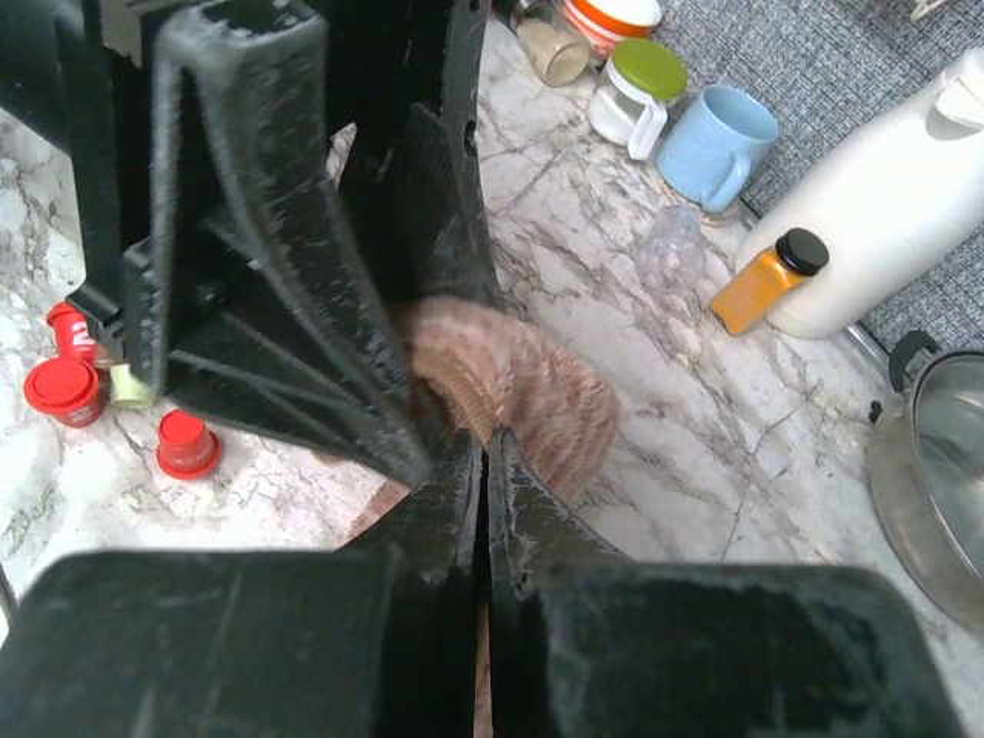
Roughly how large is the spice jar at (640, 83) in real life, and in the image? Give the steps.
Real size ~ 10.8 cm
Edge pixels: (612, 140), (661, 45)
Size in pixels = sqrt((661 - 612)**2 + (140 - 45)**2) = 107 px
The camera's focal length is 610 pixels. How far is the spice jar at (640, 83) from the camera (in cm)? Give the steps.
Distance = focal length * real size / size in pixels = 610 * 10.8 / 107 = 61.6 cm
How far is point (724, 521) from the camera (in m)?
0.478
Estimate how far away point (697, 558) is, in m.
0.456
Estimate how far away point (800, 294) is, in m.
0.553
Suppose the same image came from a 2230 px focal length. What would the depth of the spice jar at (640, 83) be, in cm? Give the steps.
Distance = focal length * real size / size in pixels = 2230 * 10.8 / 107 = 225.1 cm
